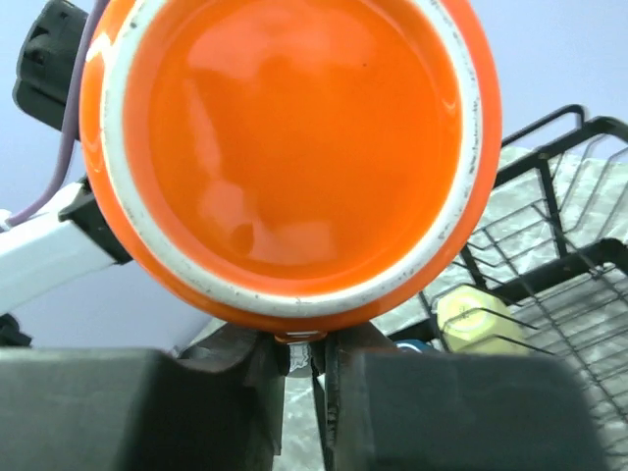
Report the depth value at the surface at (377,276).
Answer:
about 8.3 cm
What's the range from the camera to the surface at (578,151)?
Answer:
about 61.4 cm
Which sits further from the lens, the surface at (480,165) or the surface at (136,320)?
Answer:
the surface at (136,320)
Determine the distance from the surface at (392,248) to the surface at (409,47).
Answer:
about 4.2 cm
How far into the scene is the surface at (409,47), counting from the camera?
Answer:
about 7.9 cm
